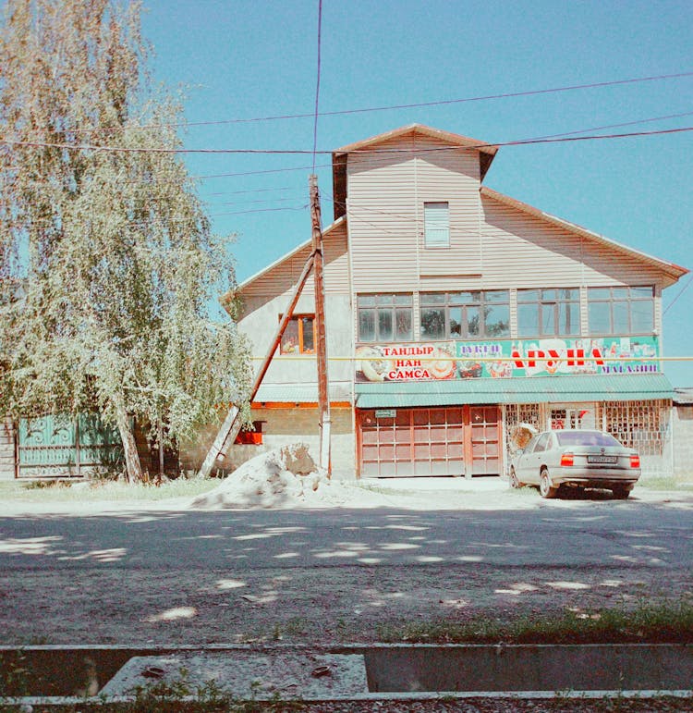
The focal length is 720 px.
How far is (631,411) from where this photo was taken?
24.9 metres

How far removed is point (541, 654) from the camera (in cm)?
446

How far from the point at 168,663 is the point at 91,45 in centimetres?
2197

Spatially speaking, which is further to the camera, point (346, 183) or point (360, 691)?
point (346, 183)

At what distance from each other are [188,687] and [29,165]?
64.5 ft

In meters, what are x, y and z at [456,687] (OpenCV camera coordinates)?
(0.62, 1.85, 4.04)

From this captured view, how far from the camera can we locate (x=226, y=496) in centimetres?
1574

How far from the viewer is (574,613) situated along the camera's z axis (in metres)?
5.35

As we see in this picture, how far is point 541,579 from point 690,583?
1.33m

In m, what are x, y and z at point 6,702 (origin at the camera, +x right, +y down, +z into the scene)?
(-1.62, 1.65, 3.44)

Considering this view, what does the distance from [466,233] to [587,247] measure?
4377mm

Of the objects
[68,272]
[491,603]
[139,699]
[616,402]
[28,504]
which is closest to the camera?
[139,699]

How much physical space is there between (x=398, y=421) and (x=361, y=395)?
169 cm

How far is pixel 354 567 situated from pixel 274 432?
1796cm

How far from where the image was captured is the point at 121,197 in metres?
20.2

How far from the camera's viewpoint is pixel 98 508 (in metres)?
14.8

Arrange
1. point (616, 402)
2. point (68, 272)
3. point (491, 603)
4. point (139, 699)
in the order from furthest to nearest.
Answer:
1. point (616, 402)
2. point (68, 272)
3. point (491, 603)
4. point (139, 699)

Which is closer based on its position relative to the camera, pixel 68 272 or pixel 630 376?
pixel 68 272

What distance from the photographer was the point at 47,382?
61.9 feet

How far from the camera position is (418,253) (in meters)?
26.1

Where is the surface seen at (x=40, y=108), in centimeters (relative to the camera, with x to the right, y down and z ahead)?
(-873, -706, 2059)

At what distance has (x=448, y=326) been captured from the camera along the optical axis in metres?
25.8

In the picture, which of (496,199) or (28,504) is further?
(496,199)
